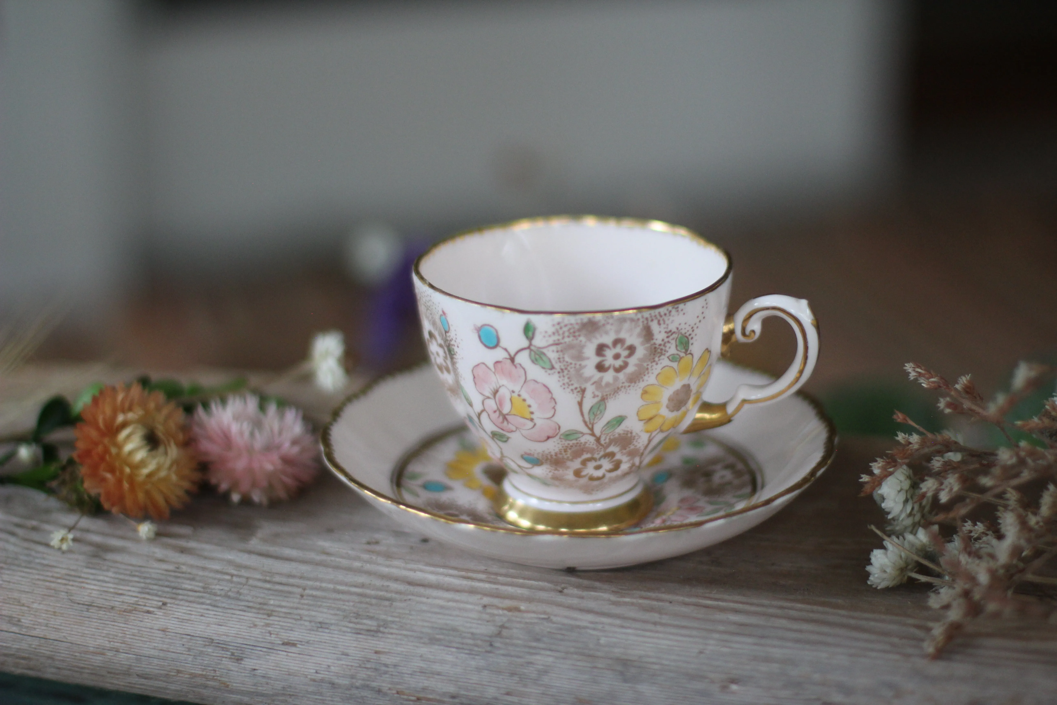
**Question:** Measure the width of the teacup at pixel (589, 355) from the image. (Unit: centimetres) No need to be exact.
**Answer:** 8 centimeters

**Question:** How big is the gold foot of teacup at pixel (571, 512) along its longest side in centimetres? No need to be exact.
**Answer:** 4 centimeters

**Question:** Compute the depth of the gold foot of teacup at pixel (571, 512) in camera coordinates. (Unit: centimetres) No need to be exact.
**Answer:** 35 centimeters

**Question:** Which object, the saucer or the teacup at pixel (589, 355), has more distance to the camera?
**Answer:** The saucer

